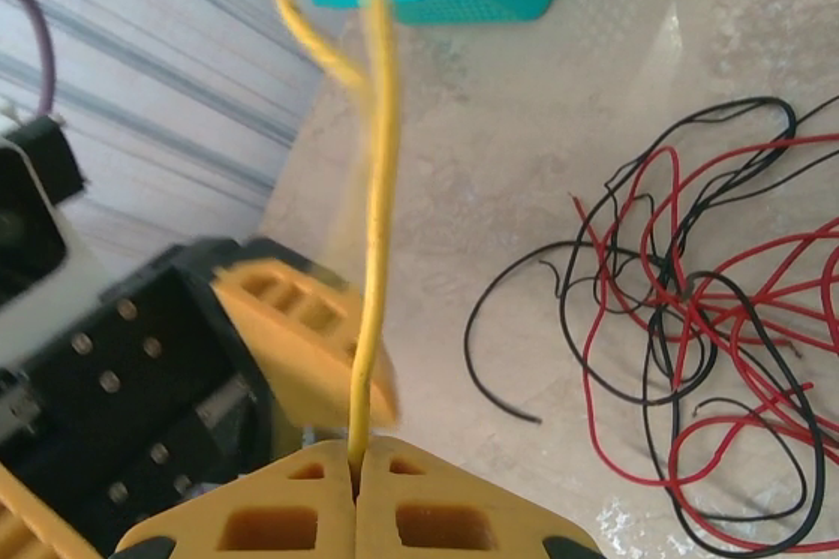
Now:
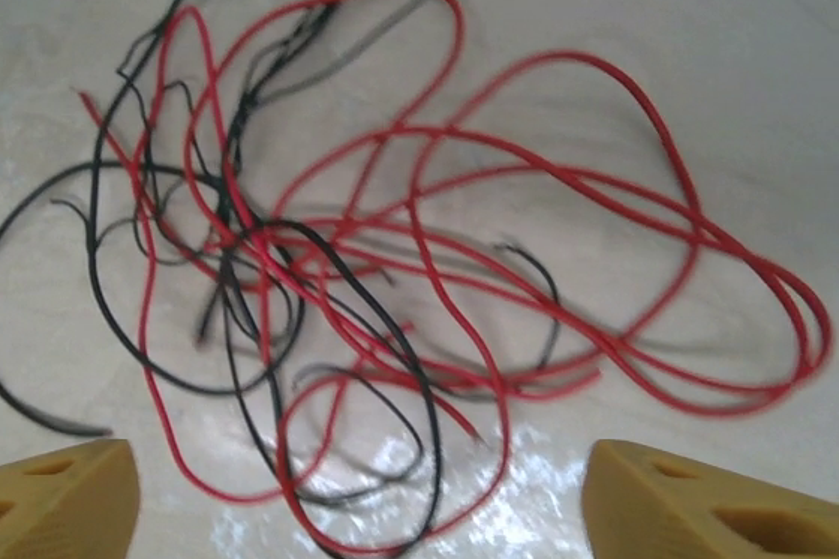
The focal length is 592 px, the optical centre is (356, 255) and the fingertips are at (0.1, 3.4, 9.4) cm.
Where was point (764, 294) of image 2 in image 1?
out of view
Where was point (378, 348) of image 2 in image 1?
[779, 399]
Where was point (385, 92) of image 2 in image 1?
[817, 208]
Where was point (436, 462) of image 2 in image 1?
[816, 506]
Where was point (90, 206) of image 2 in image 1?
[568, 266]
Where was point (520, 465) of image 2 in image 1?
out of view
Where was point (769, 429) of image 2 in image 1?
out of view
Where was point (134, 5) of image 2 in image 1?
[623, 144]
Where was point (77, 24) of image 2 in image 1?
[581, 155]
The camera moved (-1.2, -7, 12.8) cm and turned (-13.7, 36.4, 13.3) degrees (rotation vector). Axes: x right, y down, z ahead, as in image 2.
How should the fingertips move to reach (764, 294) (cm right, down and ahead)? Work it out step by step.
In image 1: out of view, so can't triangulate
Estimated depth: about 20.0 cm
Right of the camera: about 14.0 cm
Down from the camera: about 1.3 cm
Offset = (right, down, depth) - fingertips = (14.0, 1.3, 20.0) - (0.1, 3.4, 9.4) = (13.9, -2.1, 10.6) cm
Would the fingertips close on that exact spot? no
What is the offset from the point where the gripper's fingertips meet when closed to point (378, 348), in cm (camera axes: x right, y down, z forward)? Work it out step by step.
In image 1: (779, 399)
Lens distortion: small
Corrected for the turn = (779, 399) rotated by (13.7, -36.4, -13.3) degrees = (348, 197)
Parallax in y = 197 - 348 = -151 px
Pixels from centre = 197 - 255 = -58 px
Depth = (focal length * move down - pixels from centre * move ahead) / parallax = (592 * (-7) - (-58) * 12.8) / (-151) = (-4144 - (-742.4)) / (-151) = -3401.6 / (-151) = 22.5 cm
Right of the camera = (x - centre x) * depth / focal length = (378 - 356) * 22.5 / 592 = 0.8 cm
Down from the camera = (y - centre y) * depth / focal length = (348 - 255) * 22.5 / 592 = 3.5 cm
Offset = (right, down, depth) - fingertips = (0.8, 3.5, 22.5) - (0.1, 3.4, 9.4) = (0.7, 0.1, 13.1) cm
Would the fingertips close on that exact spot? no
